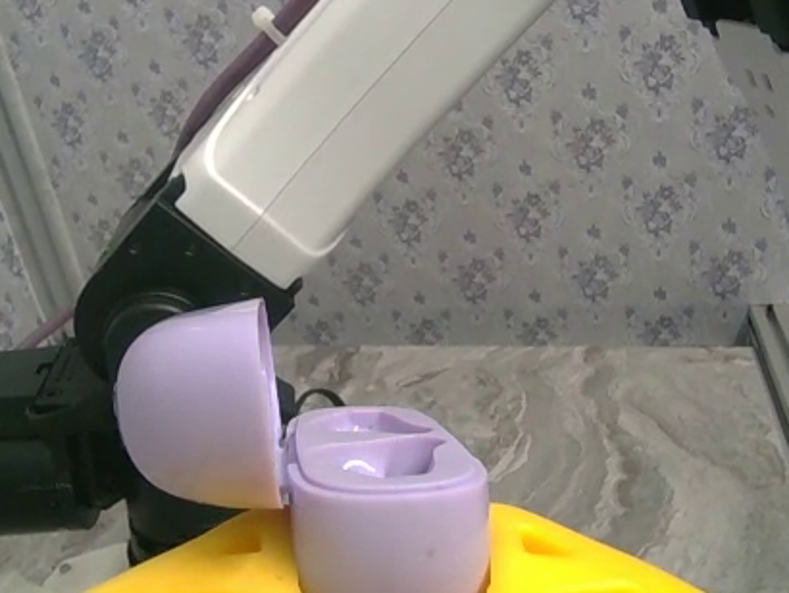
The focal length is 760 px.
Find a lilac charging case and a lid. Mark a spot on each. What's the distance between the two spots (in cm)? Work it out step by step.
Lilac charging case: pixel (381, 489), depth ≈ 7.0 cm
Lid: pixel (199, 416), depth ≈ 7.1 cm
Offset in the image plane ≈ 1.8 cm
Depth offset = 7.1 − 7.0 = 0.1 cm
Distance = √(offset in the image plane² + depth offset²) = √(1.8² + 0.1²) = 1.8 cm
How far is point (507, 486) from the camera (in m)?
0.525
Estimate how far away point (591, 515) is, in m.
0.488
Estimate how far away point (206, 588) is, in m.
0.070
